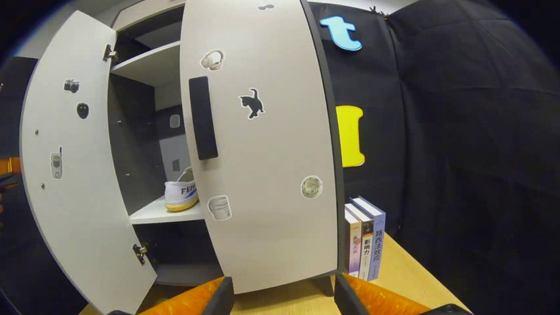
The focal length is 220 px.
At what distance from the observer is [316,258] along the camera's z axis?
40.3 cm

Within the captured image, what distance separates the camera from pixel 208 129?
12.48 inches

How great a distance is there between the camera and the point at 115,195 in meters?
0.355

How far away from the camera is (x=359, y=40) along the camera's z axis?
849mm

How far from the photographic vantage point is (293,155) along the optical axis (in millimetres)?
372

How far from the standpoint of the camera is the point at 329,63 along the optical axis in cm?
83.6

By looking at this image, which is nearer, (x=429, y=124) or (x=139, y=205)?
(x=139, y=205)

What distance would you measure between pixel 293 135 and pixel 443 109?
2.483 feet

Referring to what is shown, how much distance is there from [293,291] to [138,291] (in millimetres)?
420

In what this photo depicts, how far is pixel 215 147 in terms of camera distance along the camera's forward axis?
32.1 cm

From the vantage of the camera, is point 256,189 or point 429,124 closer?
point 256,189

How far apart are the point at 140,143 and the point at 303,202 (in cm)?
49.7

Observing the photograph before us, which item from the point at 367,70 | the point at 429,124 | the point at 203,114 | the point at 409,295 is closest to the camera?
the point at 203,114

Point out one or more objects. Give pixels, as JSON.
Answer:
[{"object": "white shoe cabinet", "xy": [147, 17]}]

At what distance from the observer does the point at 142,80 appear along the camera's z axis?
20.42 inches

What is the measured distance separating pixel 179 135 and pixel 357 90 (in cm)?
75.8

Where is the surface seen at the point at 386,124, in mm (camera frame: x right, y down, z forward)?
(501, -195, 892)

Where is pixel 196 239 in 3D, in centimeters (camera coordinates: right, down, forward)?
(-29.5, 31.4, 63.3)
